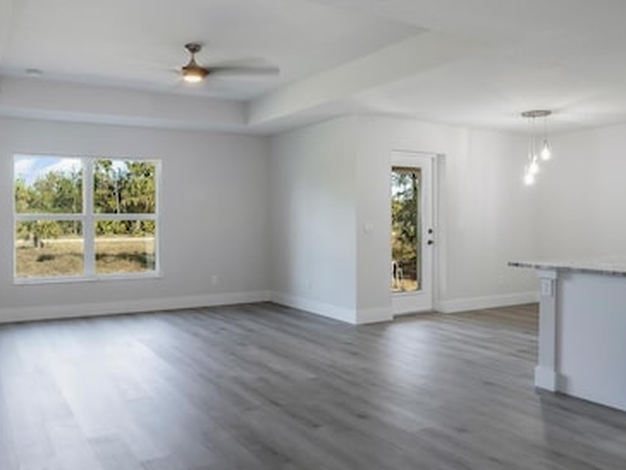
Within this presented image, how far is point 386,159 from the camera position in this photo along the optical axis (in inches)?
271

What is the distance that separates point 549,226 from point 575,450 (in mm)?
5576

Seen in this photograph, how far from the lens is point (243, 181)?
826cm

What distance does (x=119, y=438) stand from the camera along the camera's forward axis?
339 cm

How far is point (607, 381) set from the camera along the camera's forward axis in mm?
4066

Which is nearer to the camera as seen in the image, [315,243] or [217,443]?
[217,443]

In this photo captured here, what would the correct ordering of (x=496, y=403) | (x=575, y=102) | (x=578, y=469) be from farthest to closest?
(x=575, y=102)
(x=496, y=403)
(x=578, y=469)

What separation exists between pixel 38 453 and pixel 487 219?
628 cm

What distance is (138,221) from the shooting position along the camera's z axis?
7631 millimetres

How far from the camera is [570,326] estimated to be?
4303 mm

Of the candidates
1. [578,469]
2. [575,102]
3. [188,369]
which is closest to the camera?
[578,469]

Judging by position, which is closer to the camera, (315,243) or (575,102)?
(575,102)

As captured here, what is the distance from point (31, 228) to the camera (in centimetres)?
698

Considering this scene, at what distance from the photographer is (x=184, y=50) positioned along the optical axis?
492 cm

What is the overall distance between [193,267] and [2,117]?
2977 millimetres

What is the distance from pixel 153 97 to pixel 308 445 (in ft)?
15.6

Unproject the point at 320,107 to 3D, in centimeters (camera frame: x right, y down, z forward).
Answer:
(8, -135, 616)

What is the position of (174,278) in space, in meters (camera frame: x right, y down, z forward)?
(-1.85, 0.56, 7.81)

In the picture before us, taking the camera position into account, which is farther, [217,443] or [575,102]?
[575,102]

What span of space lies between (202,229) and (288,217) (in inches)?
46.7

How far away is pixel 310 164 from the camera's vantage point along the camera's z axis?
7452 mm

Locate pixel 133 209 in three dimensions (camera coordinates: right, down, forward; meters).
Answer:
(-2.35, -0.34, 7.60)

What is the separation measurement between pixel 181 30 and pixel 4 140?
3.49m
